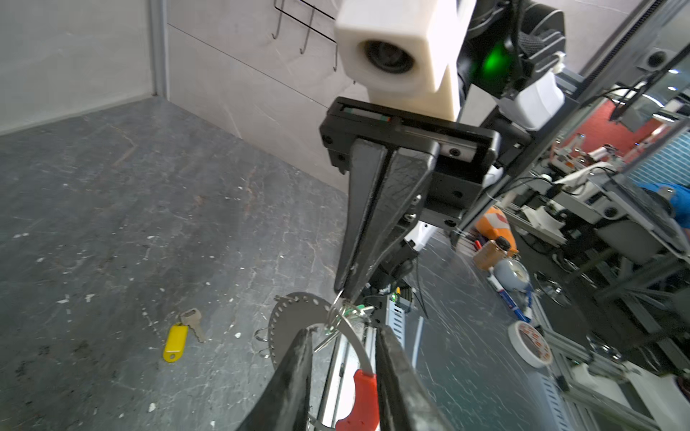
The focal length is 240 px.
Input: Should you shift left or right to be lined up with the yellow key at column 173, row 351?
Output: left
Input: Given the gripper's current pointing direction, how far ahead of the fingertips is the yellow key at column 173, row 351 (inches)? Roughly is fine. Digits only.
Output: 6
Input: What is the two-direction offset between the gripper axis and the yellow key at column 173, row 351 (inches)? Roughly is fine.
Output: 9 to the left, then 9 down
